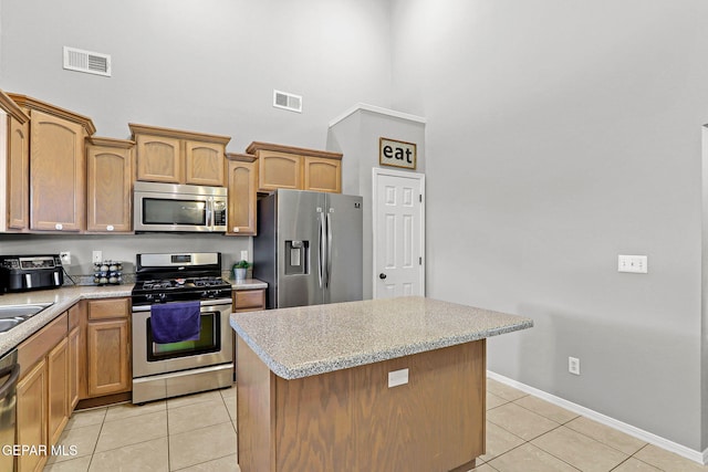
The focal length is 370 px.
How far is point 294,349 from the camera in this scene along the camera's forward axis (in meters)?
1.41

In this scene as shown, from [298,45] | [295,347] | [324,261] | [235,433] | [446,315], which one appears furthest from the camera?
[298,45]

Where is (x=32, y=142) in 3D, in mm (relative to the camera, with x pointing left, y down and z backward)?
(2356, -689, -2744)

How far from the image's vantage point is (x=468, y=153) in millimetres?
3826

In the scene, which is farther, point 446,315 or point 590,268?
point 590,268

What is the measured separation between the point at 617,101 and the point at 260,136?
3395mm

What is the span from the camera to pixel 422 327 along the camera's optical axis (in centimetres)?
176

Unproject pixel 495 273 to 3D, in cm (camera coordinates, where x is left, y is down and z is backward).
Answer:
(-134, 36, -354)

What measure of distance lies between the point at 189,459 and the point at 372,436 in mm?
1361

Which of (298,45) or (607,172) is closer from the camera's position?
(607,172)

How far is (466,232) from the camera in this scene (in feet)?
12.6

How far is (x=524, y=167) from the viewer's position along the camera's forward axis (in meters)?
3.28

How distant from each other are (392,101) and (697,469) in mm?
4581

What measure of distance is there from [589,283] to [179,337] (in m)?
3.25

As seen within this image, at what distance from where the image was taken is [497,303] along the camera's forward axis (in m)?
3.52

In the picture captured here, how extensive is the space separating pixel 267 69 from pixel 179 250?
2302mm

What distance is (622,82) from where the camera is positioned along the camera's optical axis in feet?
8.57

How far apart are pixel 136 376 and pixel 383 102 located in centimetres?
422

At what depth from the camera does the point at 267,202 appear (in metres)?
3.73

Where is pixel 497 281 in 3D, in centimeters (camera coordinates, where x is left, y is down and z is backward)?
(-135, 43, -352)

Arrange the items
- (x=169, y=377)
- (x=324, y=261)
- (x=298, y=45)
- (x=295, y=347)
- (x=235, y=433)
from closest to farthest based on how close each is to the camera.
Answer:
1. (x=295, y=347)
2. (x=235, y=433)
3. (x=169, y=377)
4. (x=324, y=261)
5. (x=298, y=45)

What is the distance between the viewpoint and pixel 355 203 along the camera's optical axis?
153 inches

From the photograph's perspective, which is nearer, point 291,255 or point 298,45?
point 291,255
